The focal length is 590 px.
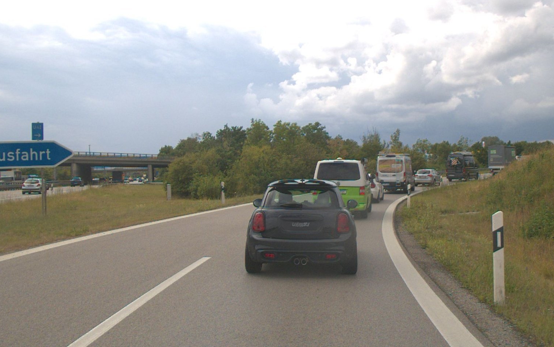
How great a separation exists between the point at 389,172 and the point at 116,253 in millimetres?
29383

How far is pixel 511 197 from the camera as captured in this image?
20.7m

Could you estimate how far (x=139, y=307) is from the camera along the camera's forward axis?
6.88m

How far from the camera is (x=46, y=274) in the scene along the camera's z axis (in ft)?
29.4

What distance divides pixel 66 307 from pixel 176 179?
48857 mm

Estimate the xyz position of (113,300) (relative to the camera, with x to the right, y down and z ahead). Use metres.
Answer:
(-1.99, 1.47, 7.22)

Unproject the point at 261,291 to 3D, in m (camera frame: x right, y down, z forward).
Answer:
(-0.20, 1.47, 7.70)

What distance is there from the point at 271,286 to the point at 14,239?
803 centimetres

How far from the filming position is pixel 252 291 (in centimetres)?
792

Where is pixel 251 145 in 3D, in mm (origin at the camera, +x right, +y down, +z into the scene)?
(-2840, -2993, 67264)

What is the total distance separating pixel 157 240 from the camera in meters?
13.5

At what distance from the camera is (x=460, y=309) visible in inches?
266

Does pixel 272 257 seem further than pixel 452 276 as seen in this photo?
No

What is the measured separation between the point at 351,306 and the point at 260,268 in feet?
5.05

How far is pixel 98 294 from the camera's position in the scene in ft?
25.1

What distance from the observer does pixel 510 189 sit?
72.6 ft

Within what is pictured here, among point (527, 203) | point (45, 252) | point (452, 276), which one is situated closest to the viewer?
point (452, 276)

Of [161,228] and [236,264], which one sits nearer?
[236,264]

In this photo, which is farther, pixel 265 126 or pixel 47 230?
pixel 265 126

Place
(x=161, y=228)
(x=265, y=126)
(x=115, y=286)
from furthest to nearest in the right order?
(x=265, y=126) → (x=161, y=228) → (x=115, y=286)

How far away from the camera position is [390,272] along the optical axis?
9.25 meters

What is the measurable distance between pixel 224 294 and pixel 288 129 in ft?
202

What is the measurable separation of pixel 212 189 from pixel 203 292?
39.6m
